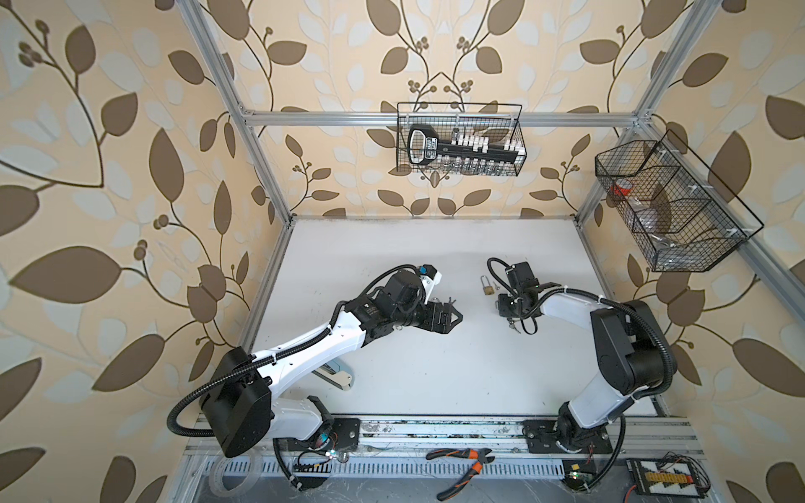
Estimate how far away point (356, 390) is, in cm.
83.6
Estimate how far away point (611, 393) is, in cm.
52.7
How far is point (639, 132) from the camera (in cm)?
92.0
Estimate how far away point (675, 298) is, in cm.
82.1
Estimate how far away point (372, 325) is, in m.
0.557
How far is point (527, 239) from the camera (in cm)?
114.5
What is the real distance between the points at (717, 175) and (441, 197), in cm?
76.4
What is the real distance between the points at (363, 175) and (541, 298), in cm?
74.5
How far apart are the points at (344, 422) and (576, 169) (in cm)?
108.6
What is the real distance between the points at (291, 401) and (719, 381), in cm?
95.0
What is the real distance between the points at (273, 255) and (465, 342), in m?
0.784
